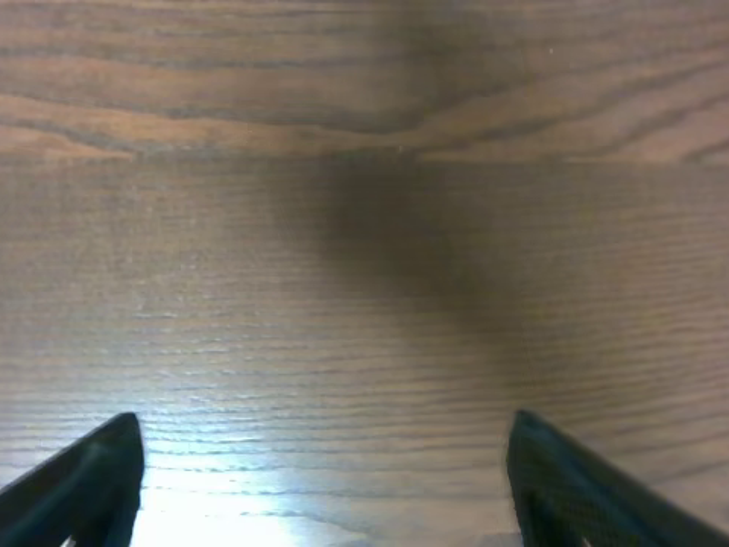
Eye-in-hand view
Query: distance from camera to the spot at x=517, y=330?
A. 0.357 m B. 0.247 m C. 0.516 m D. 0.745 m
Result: B. 0.247 m
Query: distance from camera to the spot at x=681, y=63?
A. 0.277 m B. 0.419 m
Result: A. 0.277 m
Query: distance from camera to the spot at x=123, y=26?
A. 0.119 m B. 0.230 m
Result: B. 0.230 m
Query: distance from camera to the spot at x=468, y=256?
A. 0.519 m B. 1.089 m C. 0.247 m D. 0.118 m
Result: C. 0.247 m
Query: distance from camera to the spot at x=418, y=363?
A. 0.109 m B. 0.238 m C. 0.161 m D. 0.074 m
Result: B. 0.238 m
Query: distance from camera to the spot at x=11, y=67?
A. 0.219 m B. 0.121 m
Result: A. 0.219 m
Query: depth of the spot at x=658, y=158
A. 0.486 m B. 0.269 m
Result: B. 0.269 m
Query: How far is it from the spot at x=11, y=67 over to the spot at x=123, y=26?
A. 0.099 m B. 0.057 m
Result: B. 0.057 m
